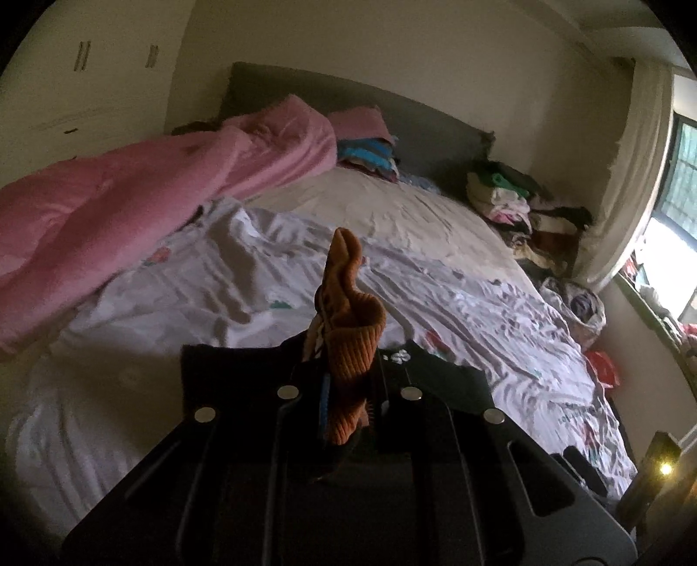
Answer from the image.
> Tell me the distance from the viewpoint to the surface at (261, 103). (Unit: centimetres)
~163 cm
> Range to the surface at (280, 62)? (Unit: centimetres)
~161 cm
> Compare the depth of the surface at (271, 349) and the surface at (535, 134); which is closer to the camera?
the surface at (271, 349)
> does the surface at (419, 304) sit further than 98 cm away from the lens
no
> What distance separates the surface at (543, 219) from the camera? (Unit: centimetres)
~147 cm
> Report the depth value at the surface at (138, 131). (Unit: centimetres)
~156 cm
